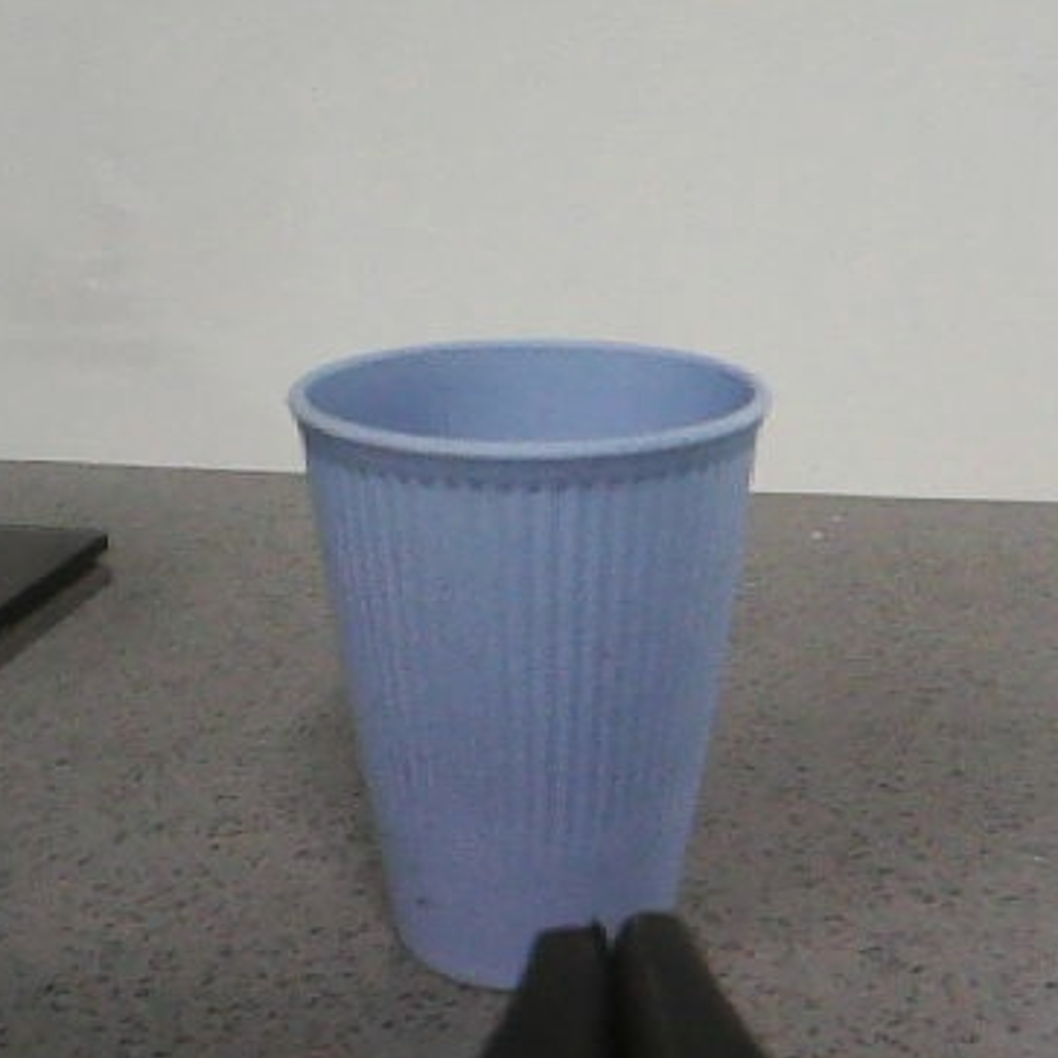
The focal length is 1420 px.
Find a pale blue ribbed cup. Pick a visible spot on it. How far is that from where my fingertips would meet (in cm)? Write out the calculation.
Where the fingertips would meet: pixel (634, 1027), depth ≈ 11.7 cm
Pale blue ribbed cup: pixel (531, 657), depth ≈ 22.8 cm
Ahead = object depth − fingertip depth = 22.8 − 11.7 = 11.1 cm
Right of the fingertips ≈ -1.6 cm
Down from the fingertips ≈ -2.9 cm
Straight-line distance = √(ahead² + right² + down²) = √(11.1² + (-1.6)² + (-2.9)²) = 11.6 cm
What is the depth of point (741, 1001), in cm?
26.3
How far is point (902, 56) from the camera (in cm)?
51.1
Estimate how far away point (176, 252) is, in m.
0.55
